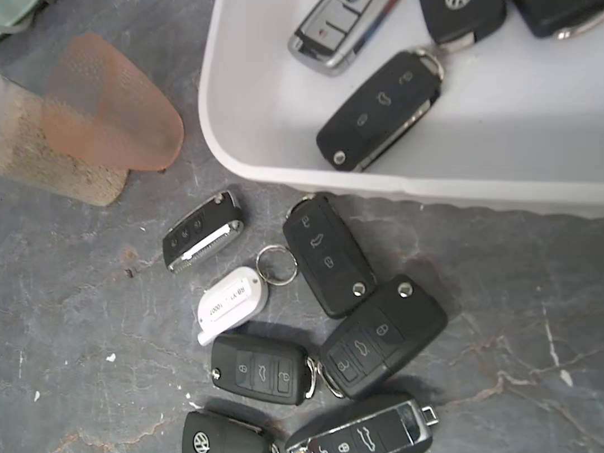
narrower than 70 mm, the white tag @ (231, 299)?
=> yes
